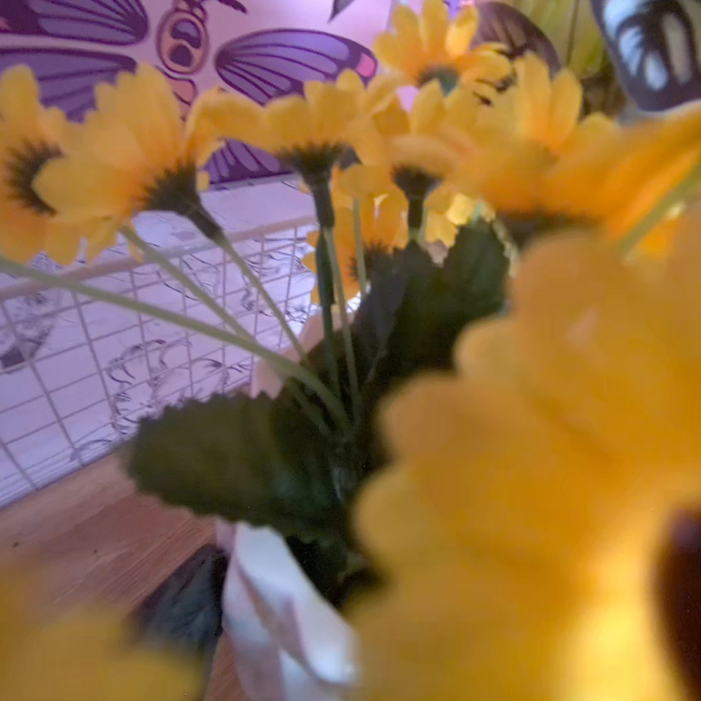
1. How far is the sunflower pot at pixel 267,599 laterally from where the fingertips are? Reply in plain English.
Seen from the wrist camera, the sunflower pot at pixel 267,599 is offset from the fingertips by 22 millimetres to the left.
2. What's the range from the camera to the sunflower pot at pixel 267,599? Reply in plain English.
The sunflower pot at pixel 267,599 sits 66 millimetres from the camera.
